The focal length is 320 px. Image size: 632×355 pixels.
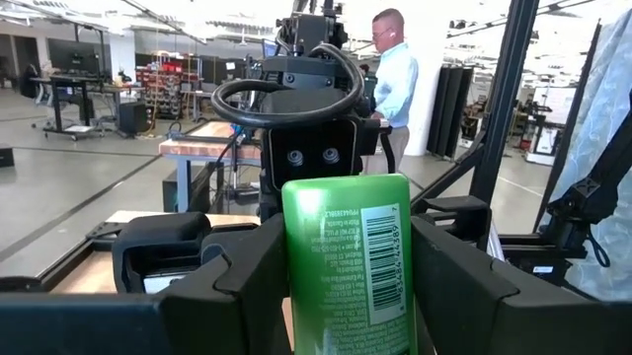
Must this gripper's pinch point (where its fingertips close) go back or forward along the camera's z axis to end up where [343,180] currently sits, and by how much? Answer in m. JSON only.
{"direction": "back", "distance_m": 0.020}

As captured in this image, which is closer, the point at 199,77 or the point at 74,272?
the point at 74,272

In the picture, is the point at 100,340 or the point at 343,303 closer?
the point at 100,340

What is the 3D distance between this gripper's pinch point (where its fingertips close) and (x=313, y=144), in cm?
6.8

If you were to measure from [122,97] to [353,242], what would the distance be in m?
5.74

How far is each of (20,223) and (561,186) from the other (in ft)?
12.90

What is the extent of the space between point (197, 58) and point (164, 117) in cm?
104.9

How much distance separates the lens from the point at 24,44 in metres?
4.57

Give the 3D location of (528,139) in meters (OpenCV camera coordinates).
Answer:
(3.505, -0.675, 5.270)

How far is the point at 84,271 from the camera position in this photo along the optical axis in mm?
509

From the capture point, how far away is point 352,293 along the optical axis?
0.09 meters

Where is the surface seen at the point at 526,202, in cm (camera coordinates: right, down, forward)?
(240.7, 26.0, 365.4)

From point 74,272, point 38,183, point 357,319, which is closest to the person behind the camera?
point 357,319

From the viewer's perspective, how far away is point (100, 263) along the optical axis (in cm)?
53.3

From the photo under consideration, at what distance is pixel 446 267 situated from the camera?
7.6 cm

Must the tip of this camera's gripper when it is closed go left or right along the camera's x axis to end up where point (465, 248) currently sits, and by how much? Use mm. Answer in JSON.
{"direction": "right", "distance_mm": 27}

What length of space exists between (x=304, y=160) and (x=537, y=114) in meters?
6.18

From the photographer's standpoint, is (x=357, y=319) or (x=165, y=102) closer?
(x=357, y=319)

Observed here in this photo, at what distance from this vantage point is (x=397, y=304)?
0.299ft

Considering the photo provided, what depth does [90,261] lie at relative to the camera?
53.4 centimetres

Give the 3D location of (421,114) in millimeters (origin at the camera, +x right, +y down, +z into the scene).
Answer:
(1612, -1020, 4988)

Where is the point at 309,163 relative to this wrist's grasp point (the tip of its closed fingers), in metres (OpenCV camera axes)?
(-0.015, -0.028, 0.059)

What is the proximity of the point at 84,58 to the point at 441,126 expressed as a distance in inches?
214.96

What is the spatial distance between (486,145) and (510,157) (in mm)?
5645

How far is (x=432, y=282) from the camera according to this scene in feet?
0.28

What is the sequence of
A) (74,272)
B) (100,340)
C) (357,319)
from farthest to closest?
(74,272) > (357,319) > (100,340)

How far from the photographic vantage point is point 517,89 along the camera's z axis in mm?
580
